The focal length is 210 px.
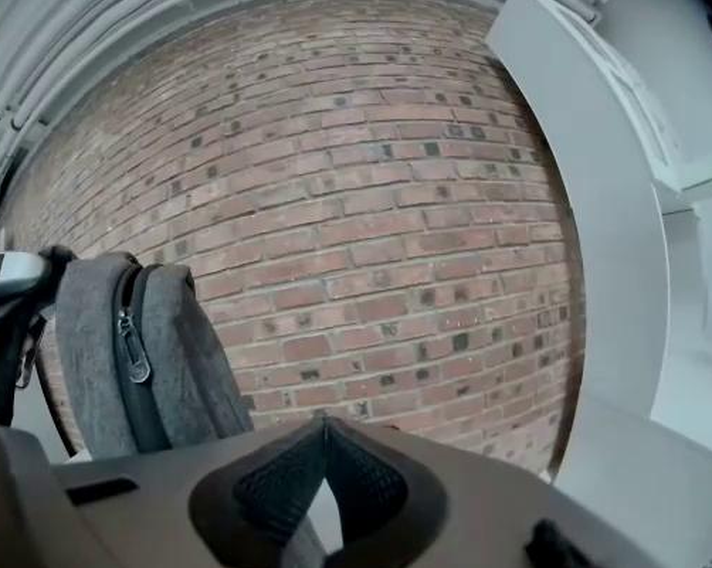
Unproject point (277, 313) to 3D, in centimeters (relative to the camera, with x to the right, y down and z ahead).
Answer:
(-17.3, 6.4, 44.6)

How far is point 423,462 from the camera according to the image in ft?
0.194

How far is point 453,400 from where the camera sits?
0.472 meters

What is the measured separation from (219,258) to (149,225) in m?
0.258

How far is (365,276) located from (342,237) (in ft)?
0.325

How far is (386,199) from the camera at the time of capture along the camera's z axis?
477 millimetres

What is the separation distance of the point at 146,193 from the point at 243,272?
1.339 ft

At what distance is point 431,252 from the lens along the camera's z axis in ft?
1.575

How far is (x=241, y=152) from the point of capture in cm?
45.4

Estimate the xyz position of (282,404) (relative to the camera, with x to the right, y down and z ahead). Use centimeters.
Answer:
(-17.0, 28.5, 43.7)

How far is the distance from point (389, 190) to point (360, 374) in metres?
0.422

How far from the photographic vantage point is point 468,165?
50.1 cm

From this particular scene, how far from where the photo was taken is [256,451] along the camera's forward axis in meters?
0.058

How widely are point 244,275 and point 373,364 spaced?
35.6 cm

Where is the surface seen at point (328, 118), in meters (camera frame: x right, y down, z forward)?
(-0.057, -0.417, 0.476)

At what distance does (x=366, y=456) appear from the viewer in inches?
2.59

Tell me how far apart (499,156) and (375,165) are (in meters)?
0.362

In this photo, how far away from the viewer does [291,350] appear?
1.461ft
